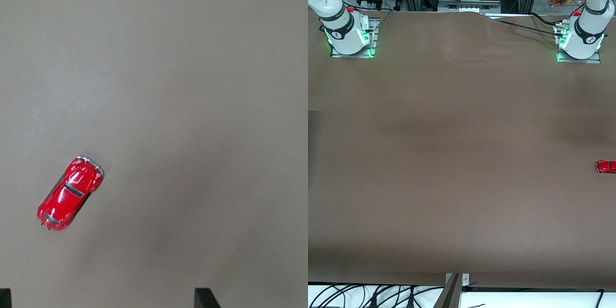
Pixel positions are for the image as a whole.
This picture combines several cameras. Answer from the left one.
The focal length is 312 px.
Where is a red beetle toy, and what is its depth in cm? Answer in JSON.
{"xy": [69, 194], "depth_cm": 40.5}
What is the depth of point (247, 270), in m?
0.463
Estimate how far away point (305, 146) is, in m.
0.437
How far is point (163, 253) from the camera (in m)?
0.453
